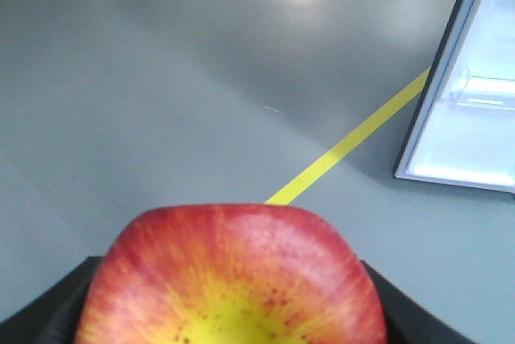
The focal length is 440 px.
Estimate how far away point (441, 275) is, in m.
1.18
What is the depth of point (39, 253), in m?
1.28
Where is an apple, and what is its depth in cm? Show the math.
Location: (220, 305)
Edges: (83, 306), (381, 306)
Size in pixels = 381 - 83 = 298 px
Real size ≈ 6.1 cm
Distance = focal length · real size / size in pixels = 440 · 6.1 / 298 = 9.0 cm
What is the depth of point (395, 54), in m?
1.82
